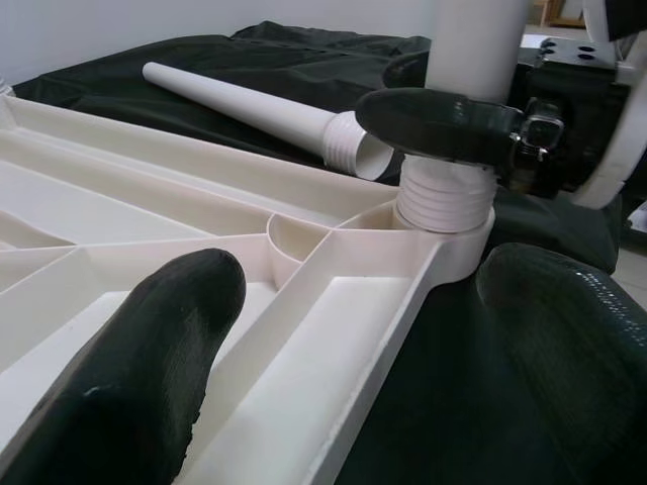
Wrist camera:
Q1. Given the surface at (255,386) and the surface at (127,91), return the one farther from the camera.
A1. The surface at (127,91), I'd say.

Q2. Given the surface at (445,250) and the surface at (272,26), return the one farther from the camera.
A2. The surface at (272,26), I'd say.

Q3. Given the surface at (612,65) and the surface at (246,246), return the one farther from the camera.
A3. The surface at (246,246), I'd say.

